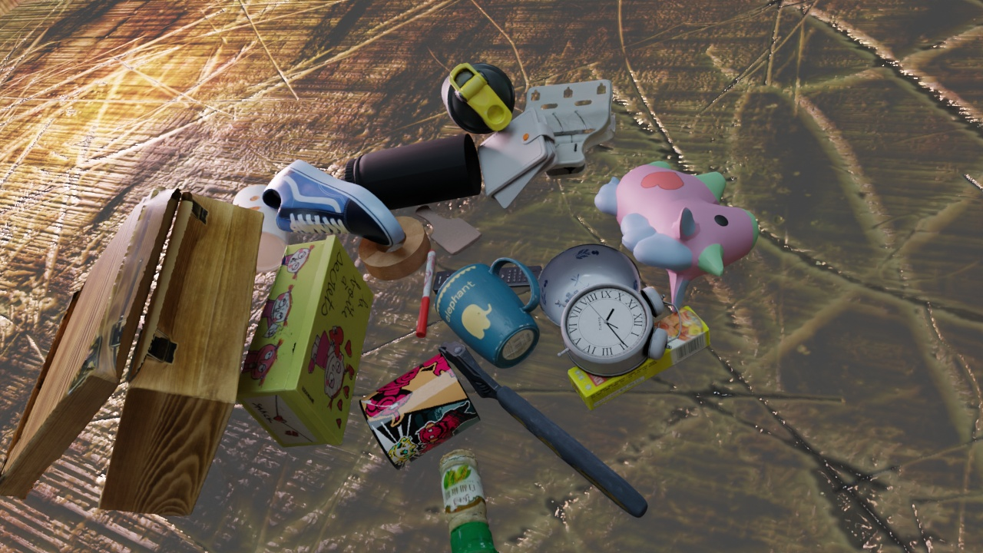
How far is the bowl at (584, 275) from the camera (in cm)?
78.7
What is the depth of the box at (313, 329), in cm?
81.4
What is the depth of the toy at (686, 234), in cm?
79.0
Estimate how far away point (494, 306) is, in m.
0.74
